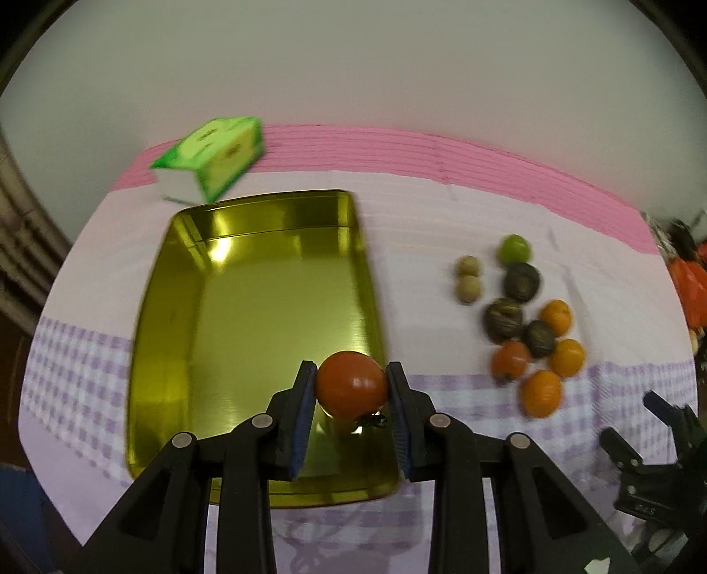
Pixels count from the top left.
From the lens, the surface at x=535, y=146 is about 14.1 in away.
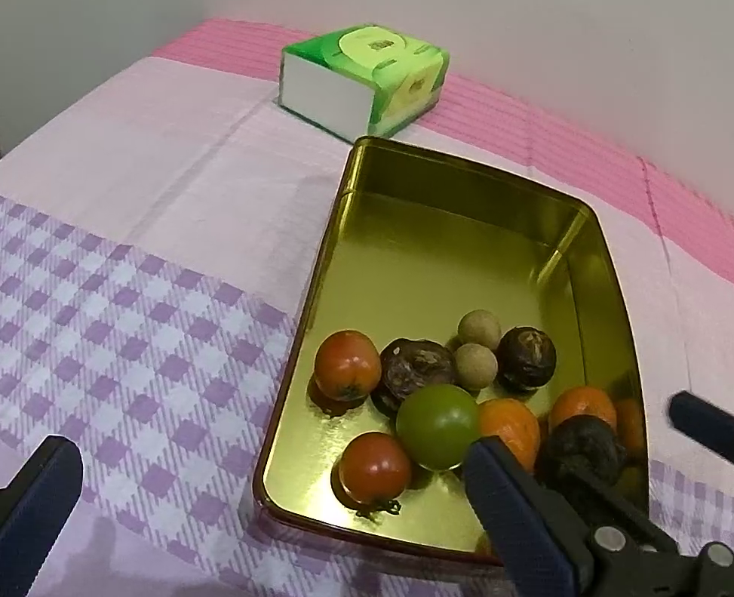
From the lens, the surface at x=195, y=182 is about 11.7 in away.
